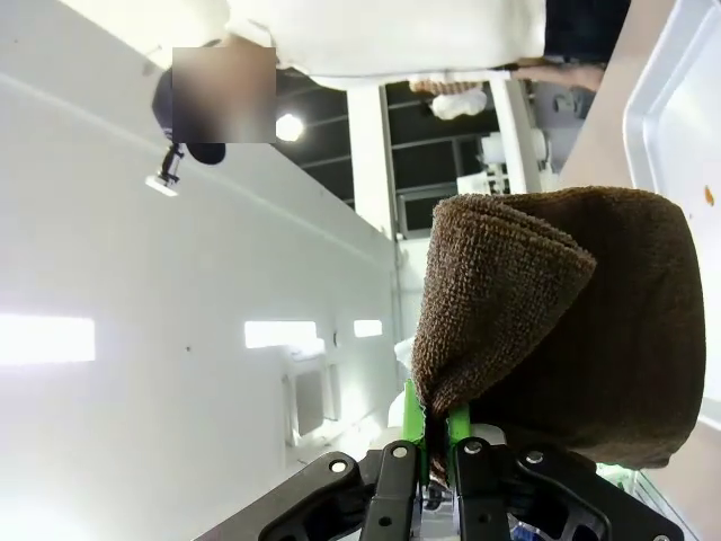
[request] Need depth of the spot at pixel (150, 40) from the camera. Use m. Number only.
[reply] 2.833
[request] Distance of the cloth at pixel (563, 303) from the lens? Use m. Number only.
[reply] 0.108
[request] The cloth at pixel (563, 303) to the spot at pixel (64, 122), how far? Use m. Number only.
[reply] 1.943
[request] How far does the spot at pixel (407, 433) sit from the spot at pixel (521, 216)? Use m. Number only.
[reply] 0.070
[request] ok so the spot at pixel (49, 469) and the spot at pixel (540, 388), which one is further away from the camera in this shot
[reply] spot at pixel (49, 469)
